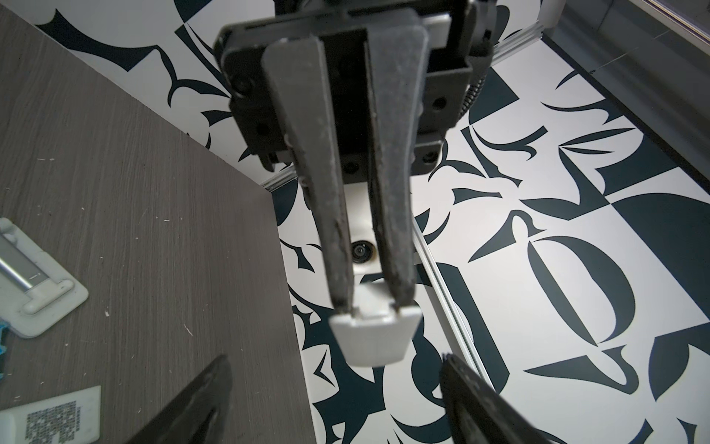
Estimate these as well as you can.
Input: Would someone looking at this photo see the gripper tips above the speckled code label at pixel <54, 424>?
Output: Yes.
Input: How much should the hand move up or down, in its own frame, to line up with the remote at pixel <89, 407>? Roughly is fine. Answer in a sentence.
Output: The TCP, moving up or down in the gripper frame to center on the remote at pixel <89, 407>, needs to go 19 centimeters down.
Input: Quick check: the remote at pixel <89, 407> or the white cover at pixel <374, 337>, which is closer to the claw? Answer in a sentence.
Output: The white cover is the nearer one.
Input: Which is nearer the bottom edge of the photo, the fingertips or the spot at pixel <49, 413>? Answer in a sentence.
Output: The spot at pixel <49, 413> is closer to the bottom edge than the fingertips.
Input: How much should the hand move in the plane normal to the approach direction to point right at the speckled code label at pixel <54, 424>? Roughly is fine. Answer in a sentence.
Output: Shift 27 centimeters to the left and 18 centimeters down.
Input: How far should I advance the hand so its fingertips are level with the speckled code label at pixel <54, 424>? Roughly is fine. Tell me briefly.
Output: Approx. 7 centimeters.
